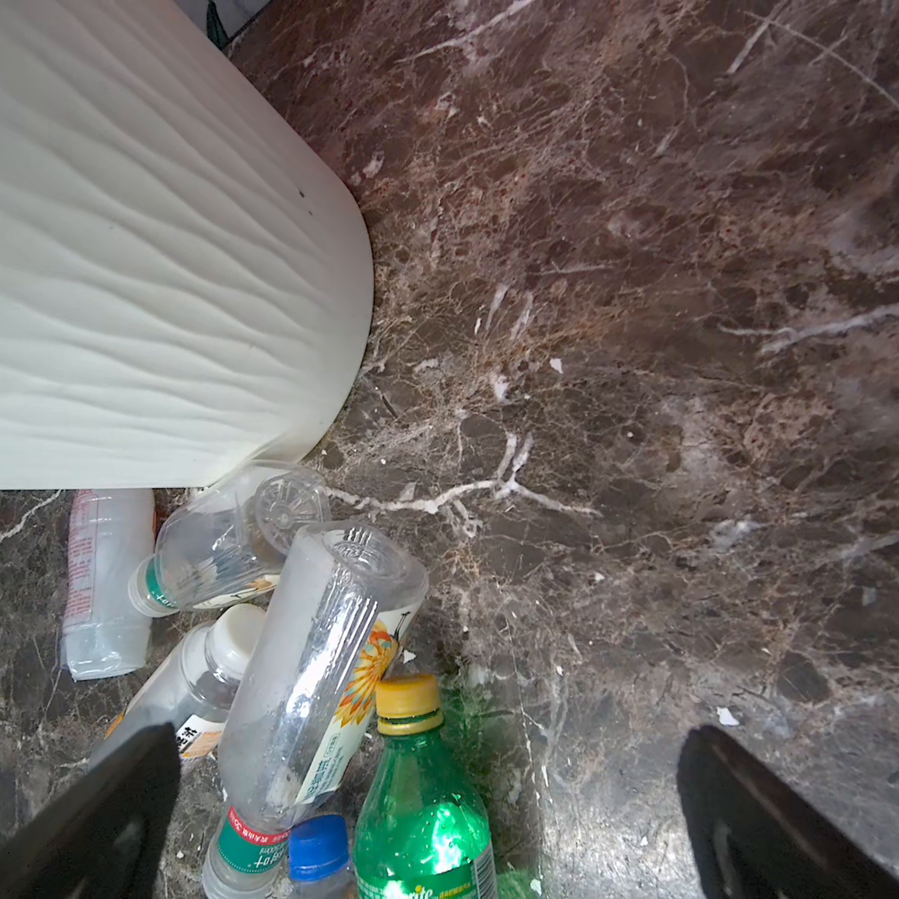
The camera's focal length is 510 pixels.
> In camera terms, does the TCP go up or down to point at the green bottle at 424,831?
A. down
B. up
A
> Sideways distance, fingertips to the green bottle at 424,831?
Left: 0.1 centimeters.
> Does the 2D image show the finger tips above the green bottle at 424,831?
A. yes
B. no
A
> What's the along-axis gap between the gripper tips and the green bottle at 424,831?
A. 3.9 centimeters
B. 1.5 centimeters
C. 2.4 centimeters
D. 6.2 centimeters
D
